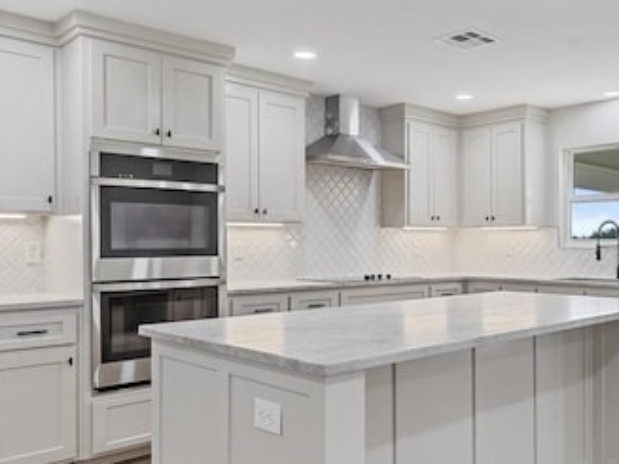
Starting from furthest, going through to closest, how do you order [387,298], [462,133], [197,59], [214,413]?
[462,133], [387,298], [197,59], [214,413]

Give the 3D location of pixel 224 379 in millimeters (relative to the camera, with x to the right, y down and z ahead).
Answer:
(-249, 450, 2124)

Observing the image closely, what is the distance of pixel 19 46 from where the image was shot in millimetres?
3941

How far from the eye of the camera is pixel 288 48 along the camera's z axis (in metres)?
4.34

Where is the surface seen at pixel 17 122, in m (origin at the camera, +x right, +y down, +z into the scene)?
(-1.52, -0.58, 3.94)

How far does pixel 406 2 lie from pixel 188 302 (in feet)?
6.90

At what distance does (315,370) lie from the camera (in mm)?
1744

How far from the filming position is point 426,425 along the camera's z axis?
2478 millimetres

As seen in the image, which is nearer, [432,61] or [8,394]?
[8,394]

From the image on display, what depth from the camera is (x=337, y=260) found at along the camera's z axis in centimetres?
582

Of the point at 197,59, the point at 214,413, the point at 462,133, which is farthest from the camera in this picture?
the point at 462,133

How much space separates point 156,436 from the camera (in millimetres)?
2452

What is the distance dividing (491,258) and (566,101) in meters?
1.69

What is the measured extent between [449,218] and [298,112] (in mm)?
1912

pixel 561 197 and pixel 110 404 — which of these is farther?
pixel 561 197

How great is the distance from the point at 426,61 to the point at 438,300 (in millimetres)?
1866

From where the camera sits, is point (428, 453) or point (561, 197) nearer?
point (428, 453)

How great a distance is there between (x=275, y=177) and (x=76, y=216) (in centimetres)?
154

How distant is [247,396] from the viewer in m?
2.03

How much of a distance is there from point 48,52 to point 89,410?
196 cm

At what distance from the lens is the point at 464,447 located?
2.62m

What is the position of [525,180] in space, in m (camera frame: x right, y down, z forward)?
(1.90, -0.45, 5.78)

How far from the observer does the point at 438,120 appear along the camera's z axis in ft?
20.2
